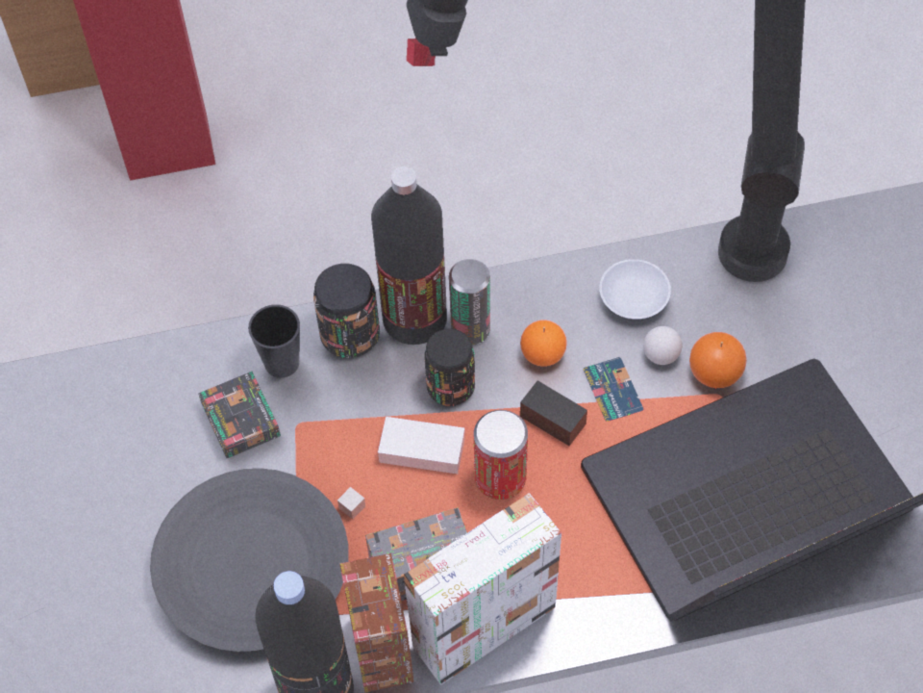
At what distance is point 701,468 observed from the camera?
2062 mm

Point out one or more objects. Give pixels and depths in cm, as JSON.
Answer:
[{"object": "cube", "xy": [417, 53], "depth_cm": 202.1}, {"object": "cup", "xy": [277, 339], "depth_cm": 216.2}]

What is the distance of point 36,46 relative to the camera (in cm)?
340.3

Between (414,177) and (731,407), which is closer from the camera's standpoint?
(414,177)

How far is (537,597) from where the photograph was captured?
1910 millimetres

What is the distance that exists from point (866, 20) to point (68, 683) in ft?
7.948

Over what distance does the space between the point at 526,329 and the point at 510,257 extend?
1.163 m

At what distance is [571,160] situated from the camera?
11.202ft

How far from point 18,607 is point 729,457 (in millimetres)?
903

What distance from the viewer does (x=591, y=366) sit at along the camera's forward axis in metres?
2.156

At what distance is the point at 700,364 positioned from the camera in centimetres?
209.7

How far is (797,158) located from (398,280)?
1.727 feet

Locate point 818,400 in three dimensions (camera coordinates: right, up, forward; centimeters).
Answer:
(46.2, -7.0, 211.0)

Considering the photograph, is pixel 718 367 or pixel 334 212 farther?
pixel 334 212

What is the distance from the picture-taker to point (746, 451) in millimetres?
2073

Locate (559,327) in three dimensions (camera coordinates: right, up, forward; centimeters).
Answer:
(12.8, 2.5, 213.5)

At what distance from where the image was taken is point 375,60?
140.47 inches

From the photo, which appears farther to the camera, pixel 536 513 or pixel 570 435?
pixel 570 435
